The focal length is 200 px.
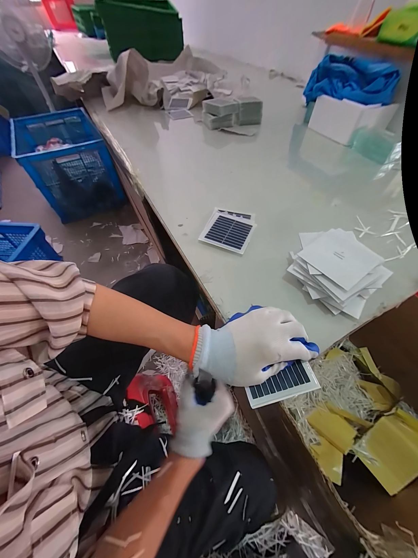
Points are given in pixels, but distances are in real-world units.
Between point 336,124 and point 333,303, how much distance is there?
717 mm

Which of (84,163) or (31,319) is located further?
(84,163)

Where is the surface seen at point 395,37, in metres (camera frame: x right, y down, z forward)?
(0.526, -0.678, 0.562)

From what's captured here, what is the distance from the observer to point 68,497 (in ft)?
0.652

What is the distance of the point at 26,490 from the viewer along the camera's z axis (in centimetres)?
14.4

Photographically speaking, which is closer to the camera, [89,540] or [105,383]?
[89,540]

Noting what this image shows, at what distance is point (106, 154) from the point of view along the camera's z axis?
1392mm

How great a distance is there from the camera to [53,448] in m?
0.203

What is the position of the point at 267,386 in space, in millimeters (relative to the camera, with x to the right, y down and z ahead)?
(75, 137, 256)

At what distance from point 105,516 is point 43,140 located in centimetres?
245.3

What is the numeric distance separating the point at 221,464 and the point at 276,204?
1.124m

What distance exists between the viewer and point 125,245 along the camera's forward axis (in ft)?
4.863

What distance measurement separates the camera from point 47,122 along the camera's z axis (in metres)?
1.689

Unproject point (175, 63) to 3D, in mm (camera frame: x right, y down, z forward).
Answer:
(-205, -1319, 1221)

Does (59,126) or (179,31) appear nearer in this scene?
(179,31)

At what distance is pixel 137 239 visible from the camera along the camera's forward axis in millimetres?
1523

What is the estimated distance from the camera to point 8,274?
20.0cm

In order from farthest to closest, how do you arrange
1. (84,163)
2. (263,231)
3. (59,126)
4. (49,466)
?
(59,126) > (84,163) > (263,231) > (49,466)

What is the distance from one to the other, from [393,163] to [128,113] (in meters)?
1.033

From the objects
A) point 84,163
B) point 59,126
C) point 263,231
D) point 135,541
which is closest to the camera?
point 135,541

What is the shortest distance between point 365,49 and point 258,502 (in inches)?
48.07

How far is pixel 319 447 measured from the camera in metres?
0.593

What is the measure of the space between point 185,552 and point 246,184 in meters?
1.341
